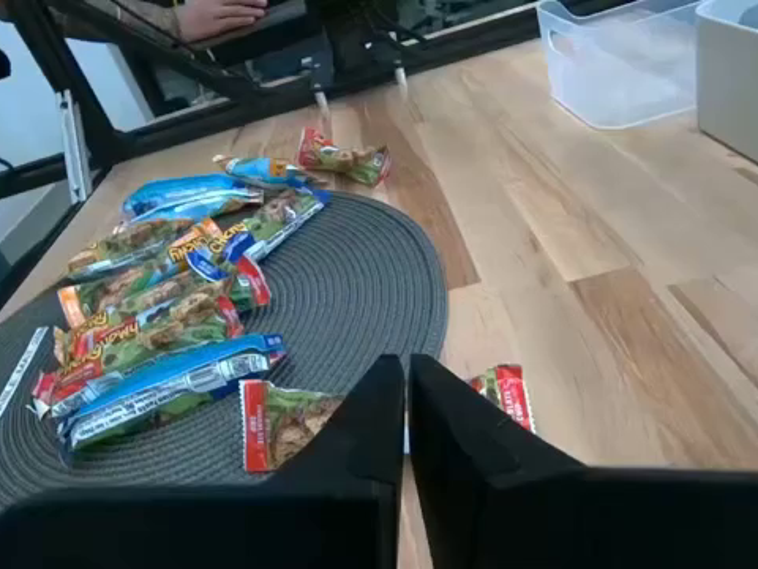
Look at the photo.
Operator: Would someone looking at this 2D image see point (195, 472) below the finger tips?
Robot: yes
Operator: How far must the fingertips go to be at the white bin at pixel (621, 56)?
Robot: 38.2 cm
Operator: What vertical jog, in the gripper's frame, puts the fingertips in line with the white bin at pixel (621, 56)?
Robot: up: 8.3 cm
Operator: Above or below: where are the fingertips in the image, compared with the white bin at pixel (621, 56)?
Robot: below
